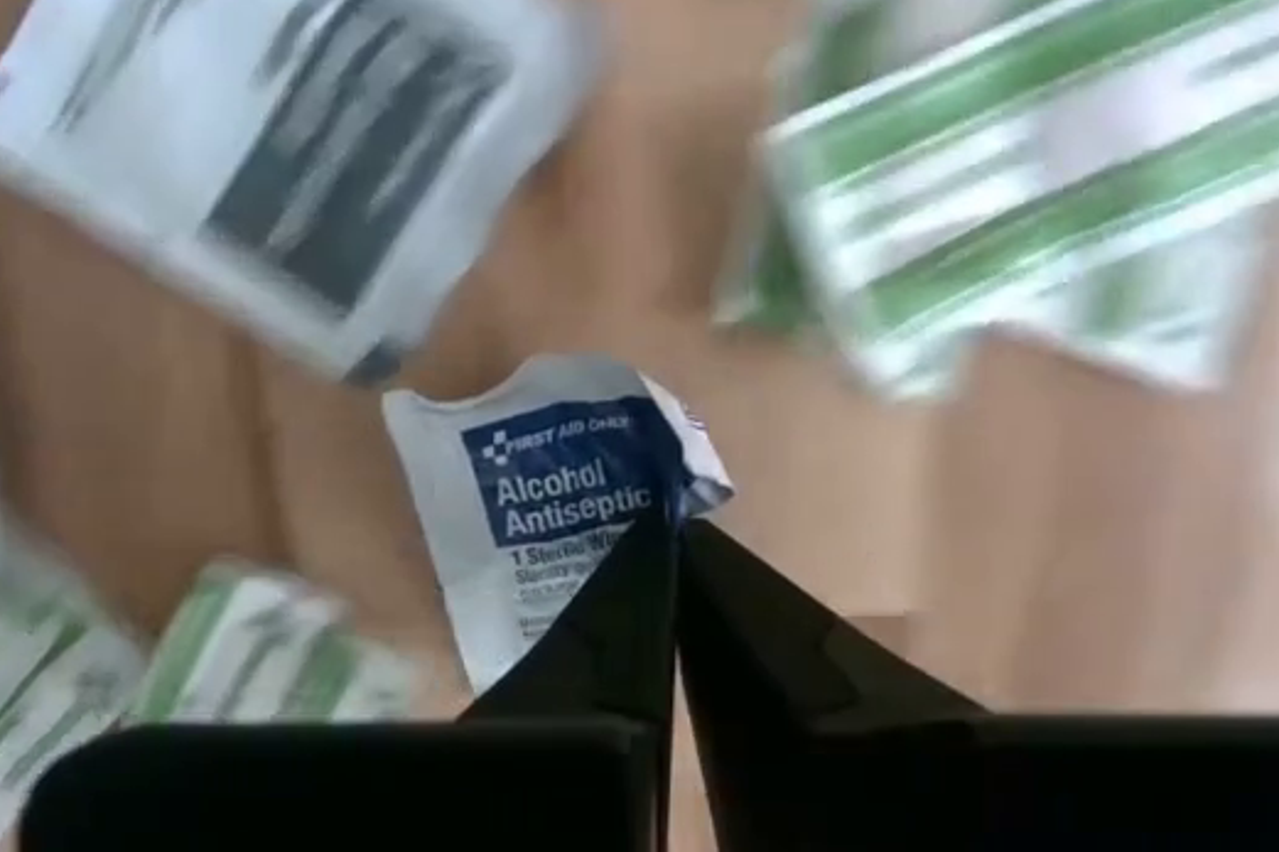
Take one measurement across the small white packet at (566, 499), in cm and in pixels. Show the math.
Real span ≈ 4.1 cm
Edge pixels: (428, 544), (713, 452)
Span in pixels = √((713 − 428)² + (544 − 452)²) = 299 px
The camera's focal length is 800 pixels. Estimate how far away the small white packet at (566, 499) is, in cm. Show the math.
Distance = focal length × real span / span in pixels = 800 × 4.1 / 299 = 11.0 cm
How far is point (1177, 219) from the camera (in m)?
0.104
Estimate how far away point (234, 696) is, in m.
0.112
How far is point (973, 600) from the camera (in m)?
0.117
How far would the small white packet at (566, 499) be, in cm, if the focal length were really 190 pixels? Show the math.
Distance = focal length × real span / span in pixels = 190 × 4.1 / 299 = 2.6 cm
